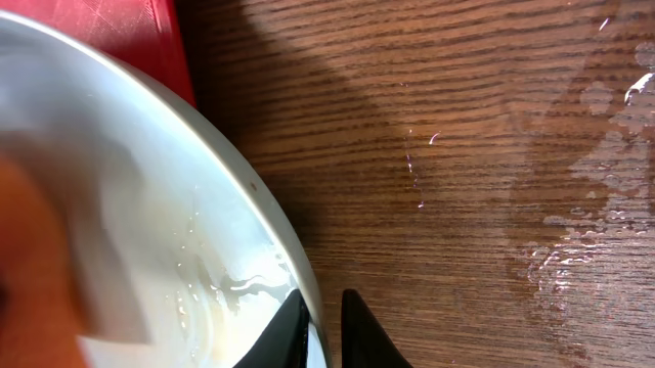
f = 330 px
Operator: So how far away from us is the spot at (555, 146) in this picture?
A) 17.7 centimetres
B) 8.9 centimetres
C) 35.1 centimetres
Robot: B) 8.9 centimetres
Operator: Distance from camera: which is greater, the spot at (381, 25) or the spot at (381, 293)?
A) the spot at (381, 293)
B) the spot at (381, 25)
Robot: A) the spot at (381, 293)
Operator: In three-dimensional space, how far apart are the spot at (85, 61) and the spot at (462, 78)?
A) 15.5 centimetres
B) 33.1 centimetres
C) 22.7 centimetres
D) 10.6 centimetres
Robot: D) 10.6 centimetres
